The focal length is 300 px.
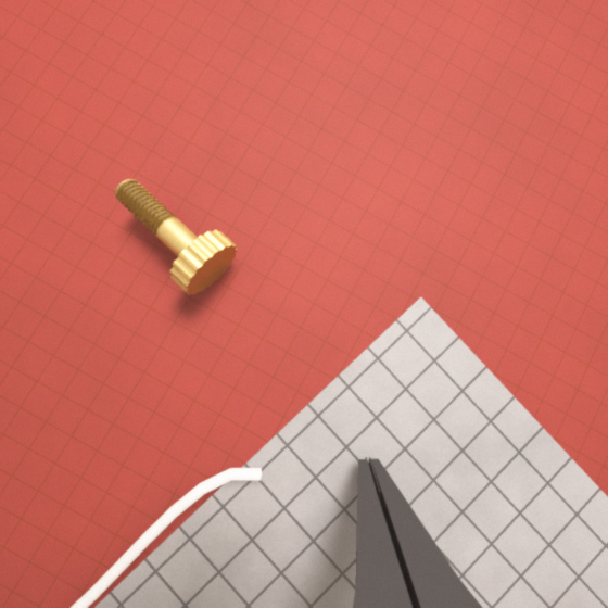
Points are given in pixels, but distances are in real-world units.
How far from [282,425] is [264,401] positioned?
0.01m

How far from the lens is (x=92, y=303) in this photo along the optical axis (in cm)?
14.0

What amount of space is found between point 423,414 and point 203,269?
118 mm

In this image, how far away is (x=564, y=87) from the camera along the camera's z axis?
15.9 centimetres

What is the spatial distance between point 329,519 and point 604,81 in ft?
0.85

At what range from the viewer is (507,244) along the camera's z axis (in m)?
0.15

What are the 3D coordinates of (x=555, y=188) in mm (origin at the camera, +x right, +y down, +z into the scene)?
(128, -59, 154)

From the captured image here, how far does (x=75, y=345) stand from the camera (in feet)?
0.45

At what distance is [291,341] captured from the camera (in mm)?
142

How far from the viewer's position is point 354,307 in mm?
145

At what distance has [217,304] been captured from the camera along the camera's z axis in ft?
0.47

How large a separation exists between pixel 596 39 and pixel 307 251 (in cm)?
19.4

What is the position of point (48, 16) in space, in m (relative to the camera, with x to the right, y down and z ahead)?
(-0.127, -0.142, 0.150)

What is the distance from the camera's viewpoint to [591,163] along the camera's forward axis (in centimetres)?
15.6

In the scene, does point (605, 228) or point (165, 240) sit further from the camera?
point (605, 228)

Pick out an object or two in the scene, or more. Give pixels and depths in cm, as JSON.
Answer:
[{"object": "bolt", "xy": [197, 256], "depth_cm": 11.5}]
